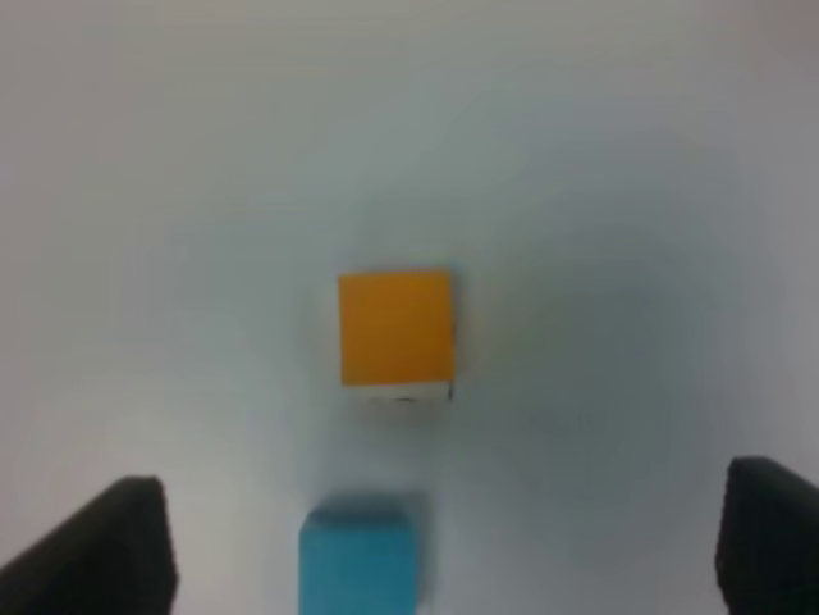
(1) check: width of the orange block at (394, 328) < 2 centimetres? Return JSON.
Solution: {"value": false}
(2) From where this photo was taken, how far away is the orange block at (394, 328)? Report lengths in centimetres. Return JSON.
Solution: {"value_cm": 27.6}
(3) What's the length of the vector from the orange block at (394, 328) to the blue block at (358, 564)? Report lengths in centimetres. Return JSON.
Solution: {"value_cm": 8.2}
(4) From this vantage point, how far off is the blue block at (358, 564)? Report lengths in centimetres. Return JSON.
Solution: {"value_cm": 26.8}
